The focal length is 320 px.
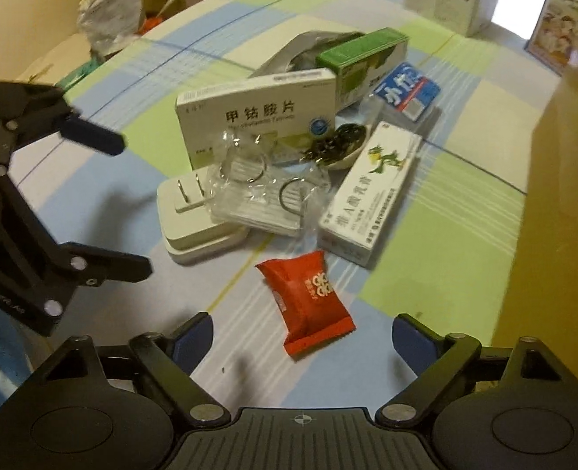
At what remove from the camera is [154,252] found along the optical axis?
0.237 metres

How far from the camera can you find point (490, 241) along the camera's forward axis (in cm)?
23.0

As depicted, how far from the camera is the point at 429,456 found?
44 millimetres

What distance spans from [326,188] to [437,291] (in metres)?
0.107

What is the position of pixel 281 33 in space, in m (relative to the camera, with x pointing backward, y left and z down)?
(-0.400, 0.013, -0.282)

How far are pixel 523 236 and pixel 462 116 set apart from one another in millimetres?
155

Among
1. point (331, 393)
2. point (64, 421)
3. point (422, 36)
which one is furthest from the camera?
point (422, 36)

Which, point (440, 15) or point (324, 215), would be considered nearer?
point (324, 215)

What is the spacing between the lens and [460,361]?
0.238ft

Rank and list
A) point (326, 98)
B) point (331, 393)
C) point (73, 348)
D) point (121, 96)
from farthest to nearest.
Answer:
point (121, 96) > point (326, 98) > point (331, 393) > point (73, 348)

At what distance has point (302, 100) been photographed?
9.18 inches

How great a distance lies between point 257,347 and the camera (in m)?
0.199

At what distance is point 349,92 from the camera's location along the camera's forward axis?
0.297 m

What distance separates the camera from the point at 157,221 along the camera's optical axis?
251 mm

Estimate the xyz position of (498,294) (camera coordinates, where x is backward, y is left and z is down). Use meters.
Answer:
(-0.207, -0.157, 0.045)

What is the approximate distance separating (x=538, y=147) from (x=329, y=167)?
220 millimetres

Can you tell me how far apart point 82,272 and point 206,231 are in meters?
0.098

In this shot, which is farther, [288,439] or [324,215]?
[324,215]

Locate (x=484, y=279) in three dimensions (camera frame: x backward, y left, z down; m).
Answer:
(-0.215, -0.146, 0.033)

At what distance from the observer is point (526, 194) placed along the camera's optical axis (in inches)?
9.72

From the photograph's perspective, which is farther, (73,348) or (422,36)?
(422,36)

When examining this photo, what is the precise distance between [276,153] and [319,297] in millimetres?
115

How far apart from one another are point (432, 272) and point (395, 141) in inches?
4.35
